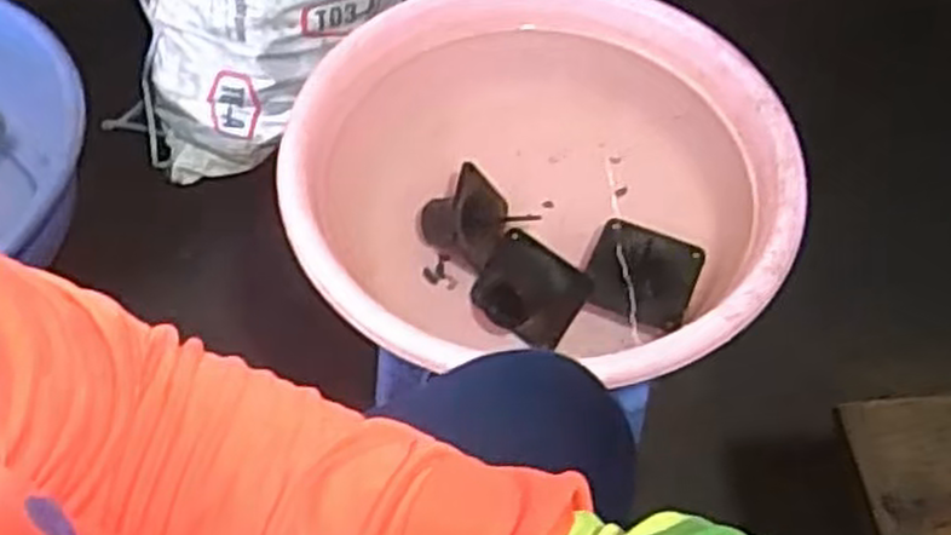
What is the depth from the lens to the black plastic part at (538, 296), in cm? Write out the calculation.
Edges: (486, 262), (574, 319)
Actual span across the view ≈ 8.8 cm
Span in pixels = √((574 − 486)² + (319 − 262)²) = 105 px
Focal length ≈ 960 px
Distance = focal length × actual span ÷ span in pixels = 960 × 8.8 ÷ 105 = 80.5 cm
